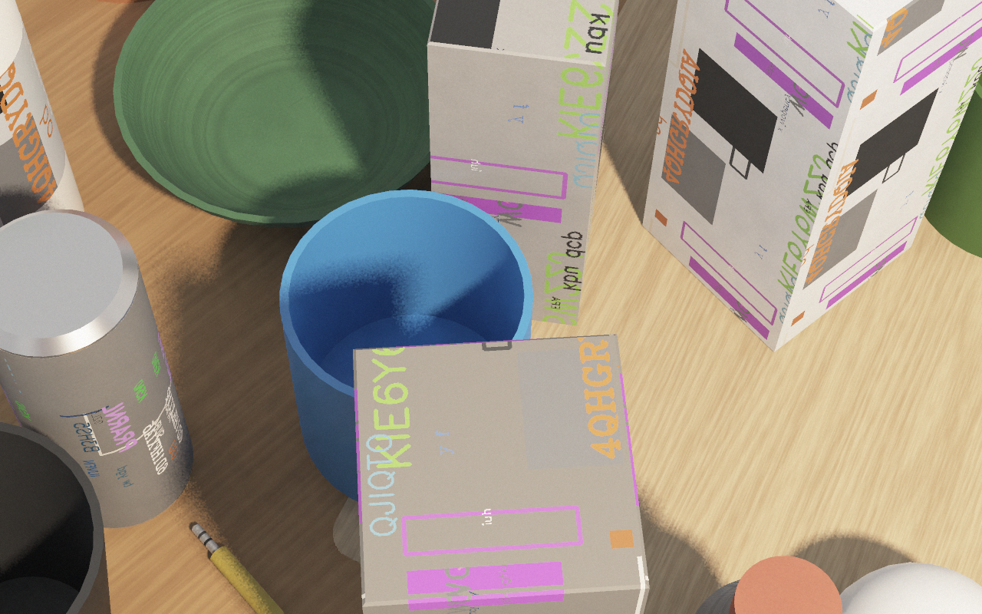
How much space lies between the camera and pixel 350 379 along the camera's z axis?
0.654 meters

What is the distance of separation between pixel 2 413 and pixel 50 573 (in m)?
0.073

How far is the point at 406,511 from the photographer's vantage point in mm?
417

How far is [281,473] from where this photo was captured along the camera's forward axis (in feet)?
2.099

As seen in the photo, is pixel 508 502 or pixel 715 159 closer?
pixel 508 502

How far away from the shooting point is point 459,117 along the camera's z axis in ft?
1.865

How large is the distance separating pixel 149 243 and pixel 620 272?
0.187m

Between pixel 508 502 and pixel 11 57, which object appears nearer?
pixel 508 502

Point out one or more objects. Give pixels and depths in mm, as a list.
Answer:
- bowl [277, 103]: 723 mm
- can [91, 361]: 525 mm

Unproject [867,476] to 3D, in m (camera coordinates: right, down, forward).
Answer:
(0.139, 0.062, 0.641)

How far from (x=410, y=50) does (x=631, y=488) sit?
0.339m

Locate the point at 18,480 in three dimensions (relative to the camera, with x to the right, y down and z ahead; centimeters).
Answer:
(-15.4, 5.6, 56.5)

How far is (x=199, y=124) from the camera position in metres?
0.714

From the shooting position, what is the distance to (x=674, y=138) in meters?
0.635

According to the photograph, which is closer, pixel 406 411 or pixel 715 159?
pixel 406 411

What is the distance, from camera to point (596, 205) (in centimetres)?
70.2

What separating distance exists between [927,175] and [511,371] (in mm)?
263

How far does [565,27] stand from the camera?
543 millimetres
